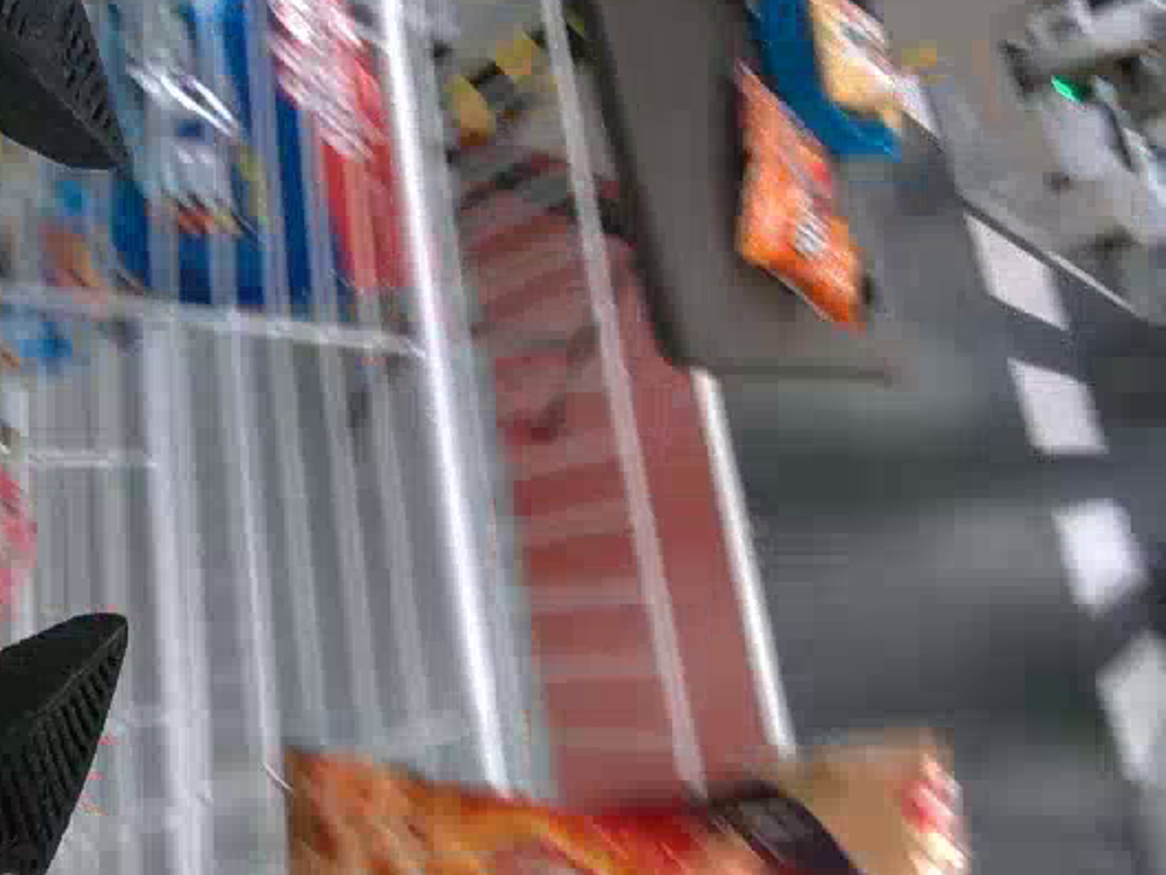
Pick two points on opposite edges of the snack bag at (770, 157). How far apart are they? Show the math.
Actual span ≈ 35.0 cm
Endpoints: (742, 64), (816, 309)
Apparent span = √((816 - 742)² + (309 - 64)²) = 256 px
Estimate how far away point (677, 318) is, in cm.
93.5
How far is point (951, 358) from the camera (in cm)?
421.1
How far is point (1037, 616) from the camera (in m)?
4.03
